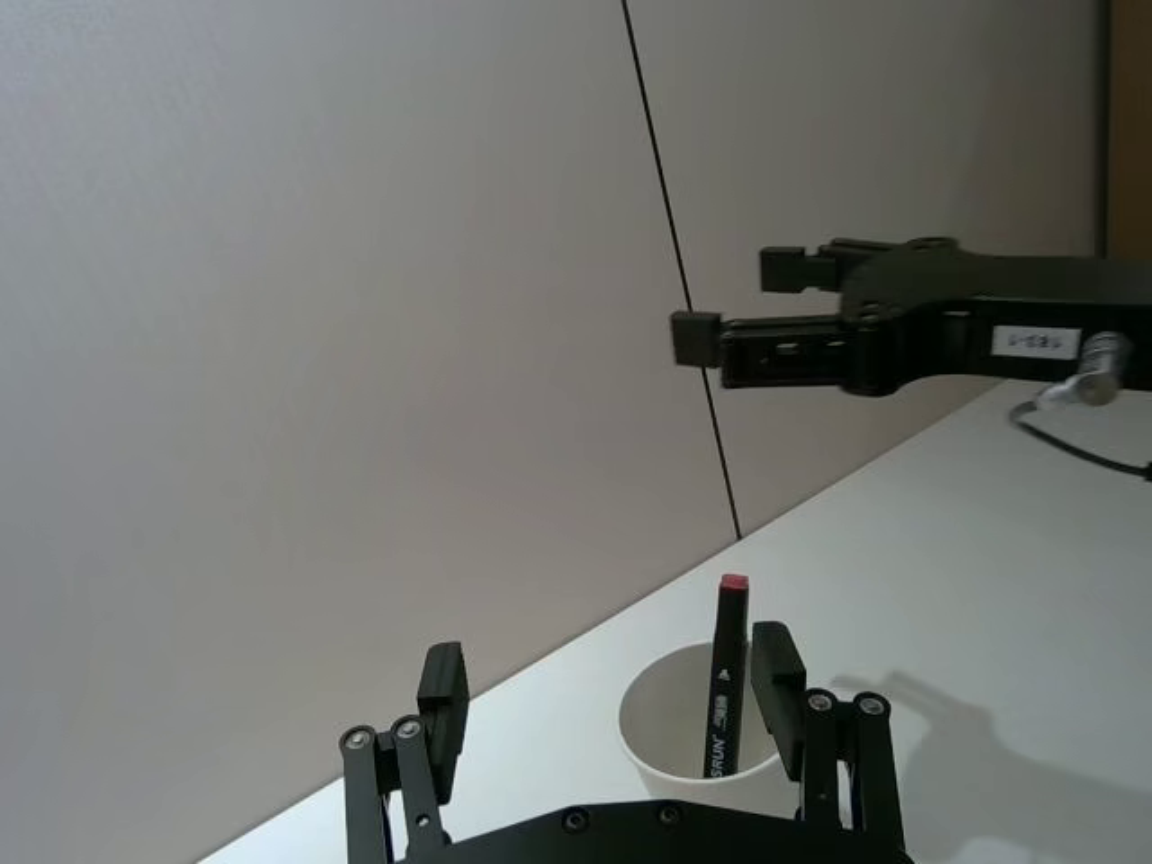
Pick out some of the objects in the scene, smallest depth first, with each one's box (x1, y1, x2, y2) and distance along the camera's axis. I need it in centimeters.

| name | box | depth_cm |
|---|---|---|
| black marker | [704, 574, 749, 779] | 32.2 |
| white cup | [617, 643, 799, 819] | 33.7 |

